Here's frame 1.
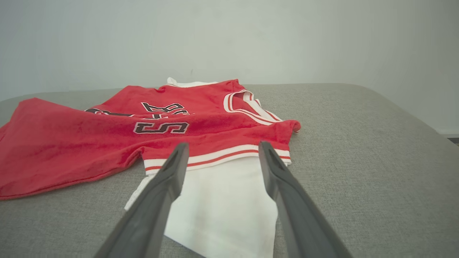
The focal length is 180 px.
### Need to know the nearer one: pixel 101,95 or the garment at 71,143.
The garment at 71,143

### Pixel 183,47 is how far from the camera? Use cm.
53.9cm

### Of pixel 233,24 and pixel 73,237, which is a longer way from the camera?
Pixel 233,24

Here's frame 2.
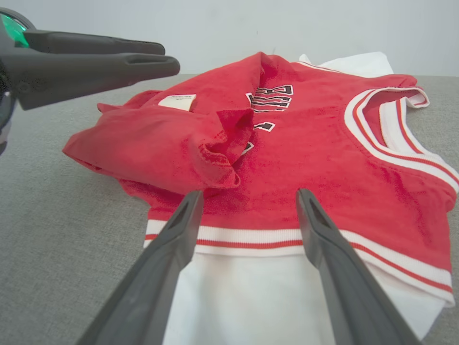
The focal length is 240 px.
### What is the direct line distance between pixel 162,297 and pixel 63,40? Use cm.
17.2cm

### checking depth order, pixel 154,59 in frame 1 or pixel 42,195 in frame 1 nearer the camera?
Pixel 42,195 in frame 1

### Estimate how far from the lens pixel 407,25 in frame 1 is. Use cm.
47.5cm

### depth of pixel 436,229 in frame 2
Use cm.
11.4cm

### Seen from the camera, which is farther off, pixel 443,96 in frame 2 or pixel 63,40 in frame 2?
Pixel 443,96 in frame 2

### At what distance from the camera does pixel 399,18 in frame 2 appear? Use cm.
40.2cm

